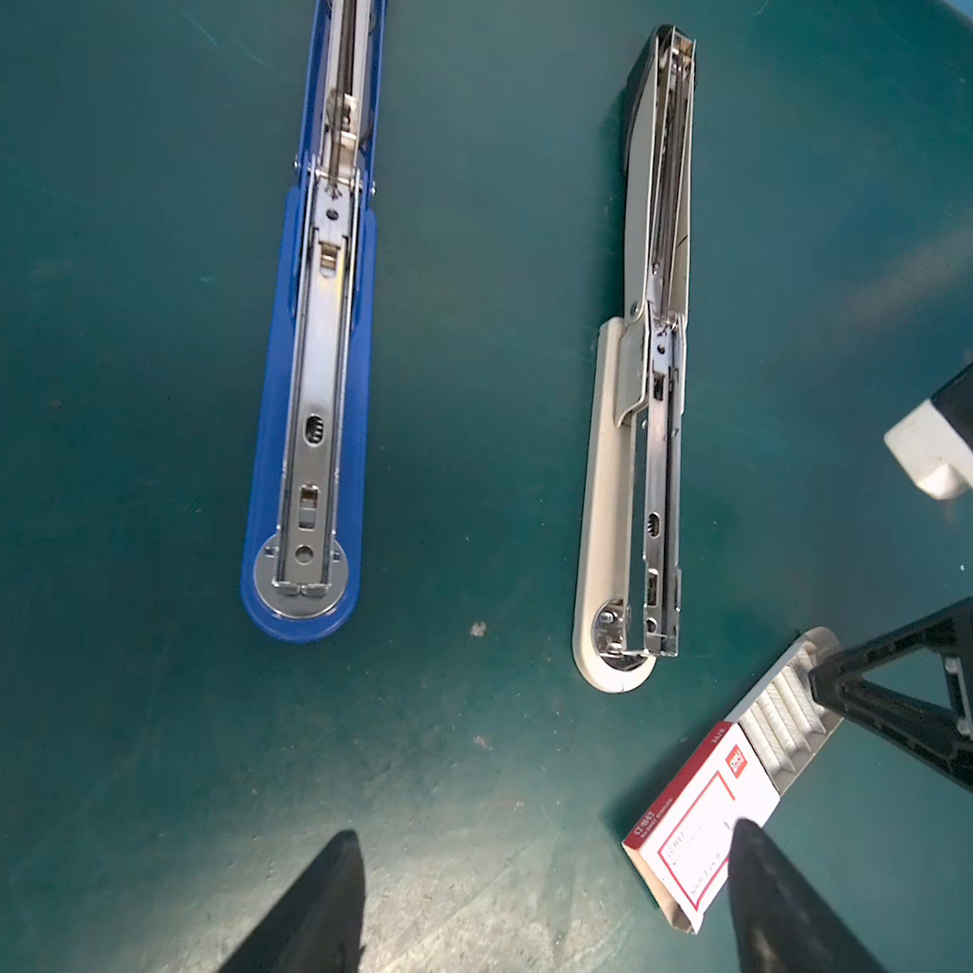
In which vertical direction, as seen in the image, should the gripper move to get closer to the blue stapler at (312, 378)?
up
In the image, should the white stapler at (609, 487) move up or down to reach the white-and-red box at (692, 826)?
down
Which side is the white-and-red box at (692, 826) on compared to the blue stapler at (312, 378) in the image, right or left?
right
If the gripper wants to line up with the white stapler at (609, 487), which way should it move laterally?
right
